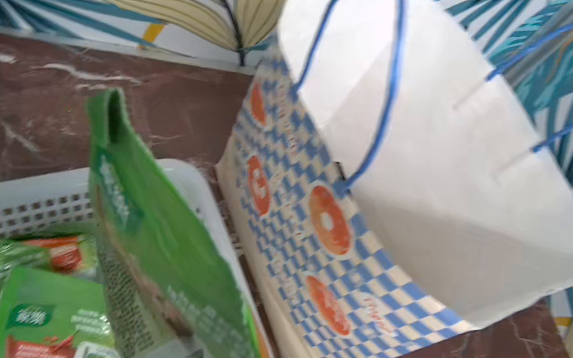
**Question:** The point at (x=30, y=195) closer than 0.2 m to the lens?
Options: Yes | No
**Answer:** No

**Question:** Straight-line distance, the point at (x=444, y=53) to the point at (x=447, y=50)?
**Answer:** 0.004 m

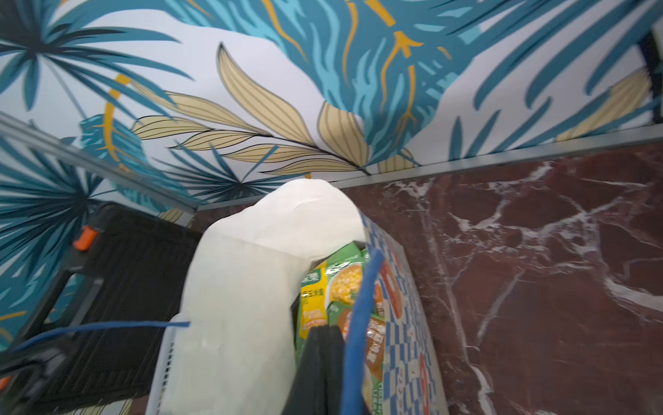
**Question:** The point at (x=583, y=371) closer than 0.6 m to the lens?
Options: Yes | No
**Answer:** Yes

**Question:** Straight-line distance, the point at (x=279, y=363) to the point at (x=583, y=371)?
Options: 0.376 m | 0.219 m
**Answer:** 0.376 m

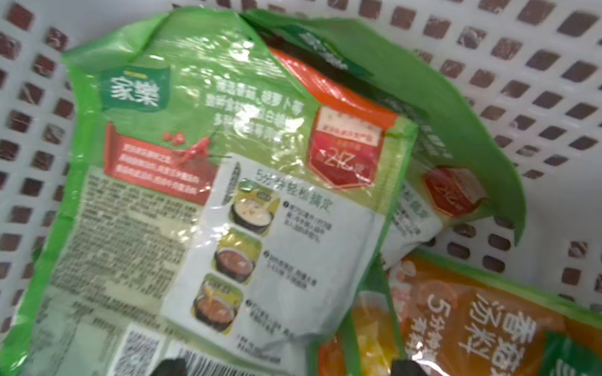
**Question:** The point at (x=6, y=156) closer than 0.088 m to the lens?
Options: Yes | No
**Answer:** No

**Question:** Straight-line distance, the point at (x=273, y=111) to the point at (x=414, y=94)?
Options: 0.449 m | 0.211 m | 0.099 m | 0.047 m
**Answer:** 0.047 m

